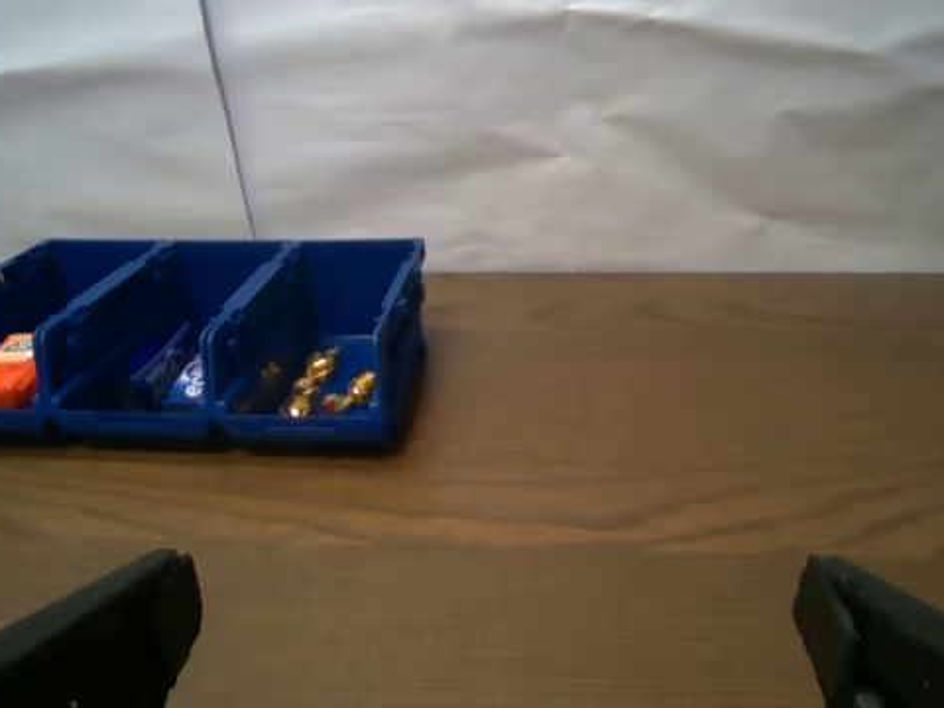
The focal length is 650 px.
lateral delta fingertips to the blue tray @ 278,297
In centimeters, please. Answer in a sentence.
Answer: That's 15.4cm left.
How much further along its pointing direction must the tool tip go to reach the level of the blue tray @ 278,297, in centimeters? Tell me briefly.
Answer: Something like 31.4cm.
